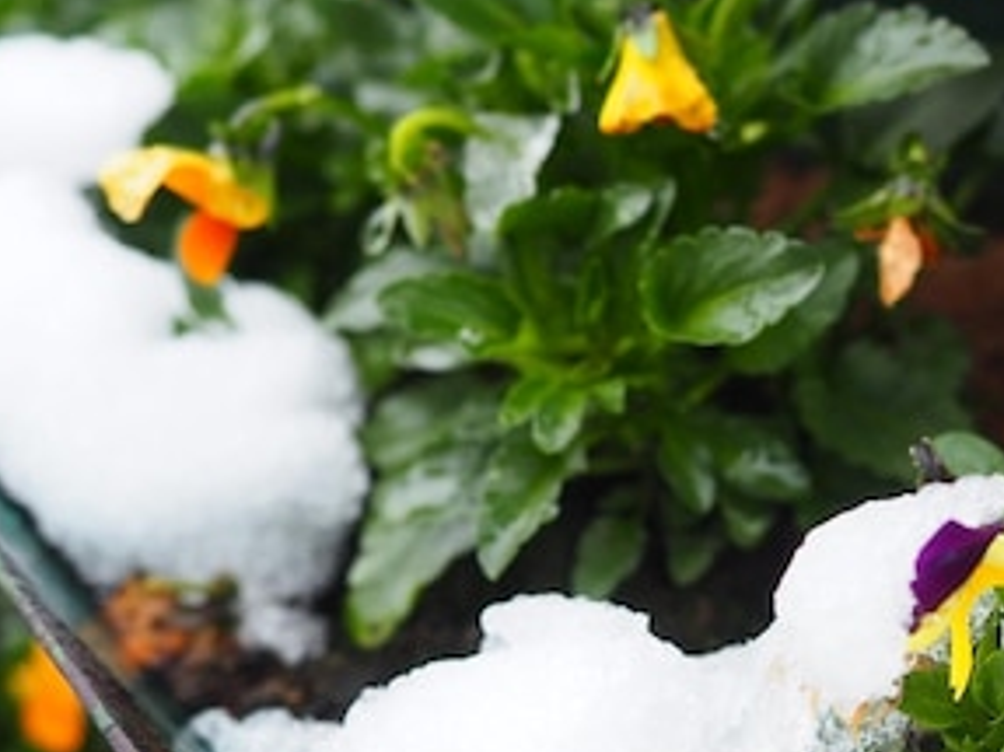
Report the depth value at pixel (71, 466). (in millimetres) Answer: 499 mm
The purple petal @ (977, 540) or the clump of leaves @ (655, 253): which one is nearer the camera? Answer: the purple petal
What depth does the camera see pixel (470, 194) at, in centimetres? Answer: 47.2 cm
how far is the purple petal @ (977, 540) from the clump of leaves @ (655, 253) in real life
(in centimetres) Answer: 11.9 cm
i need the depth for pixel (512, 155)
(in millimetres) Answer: 473 mm
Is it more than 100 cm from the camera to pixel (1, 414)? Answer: no
